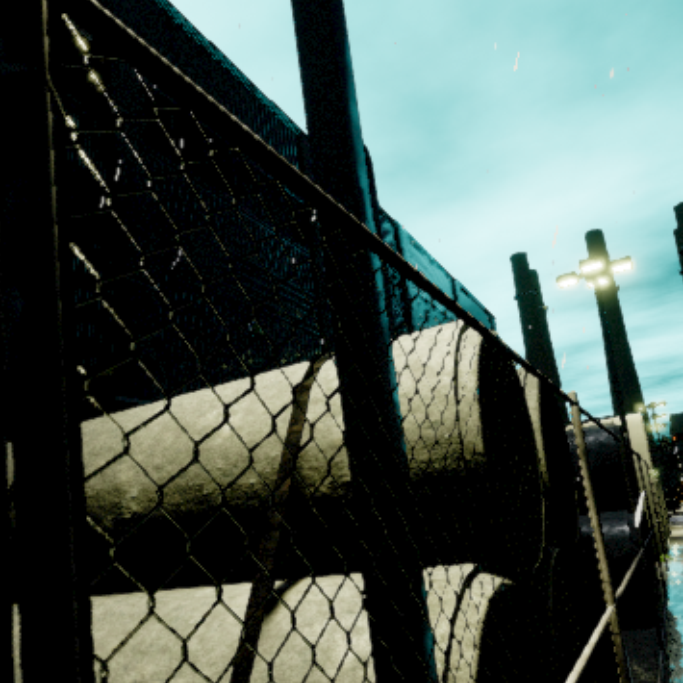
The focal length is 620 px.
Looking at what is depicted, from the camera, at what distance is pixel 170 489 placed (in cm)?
472

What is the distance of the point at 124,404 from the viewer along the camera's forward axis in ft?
37.4

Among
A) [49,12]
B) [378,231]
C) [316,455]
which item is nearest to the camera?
[49,12]

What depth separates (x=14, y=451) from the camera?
65 cm

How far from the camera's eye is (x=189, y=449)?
15.7 ft

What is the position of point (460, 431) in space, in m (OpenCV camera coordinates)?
(0.74, 0.59, 3.80)

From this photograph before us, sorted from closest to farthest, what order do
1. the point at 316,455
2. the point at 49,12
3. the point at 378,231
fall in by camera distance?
the point at 49,12, the point at 316,455, the point at 378,231

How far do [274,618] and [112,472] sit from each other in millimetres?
2309

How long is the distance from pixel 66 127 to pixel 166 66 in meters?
0.24

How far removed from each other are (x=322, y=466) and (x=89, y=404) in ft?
25.9

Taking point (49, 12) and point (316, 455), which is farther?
point (316, 455)

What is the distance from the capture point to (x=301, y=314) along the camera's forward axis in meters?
18.5

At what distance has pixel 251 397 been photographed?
486cm

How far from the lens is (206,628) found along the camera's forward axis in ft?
11.8

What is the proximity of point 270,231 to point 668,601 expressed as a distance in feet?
44.5

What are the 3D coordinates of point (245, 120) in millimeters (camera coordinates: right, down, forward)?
(-2732, -6030, 18488)

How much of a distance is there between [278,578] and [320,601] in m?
1.07

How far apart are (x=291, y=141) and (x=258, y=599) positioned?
1910 cm

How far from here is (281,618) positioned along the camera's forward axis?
11.2 ft

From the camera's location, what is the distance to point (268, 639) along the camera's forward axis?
3.30 m

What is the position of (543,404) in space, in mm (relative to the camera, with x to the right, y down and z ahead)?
(2340, 788, 7096)

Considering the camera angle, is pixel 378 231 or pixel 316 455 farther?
pixel 378 231
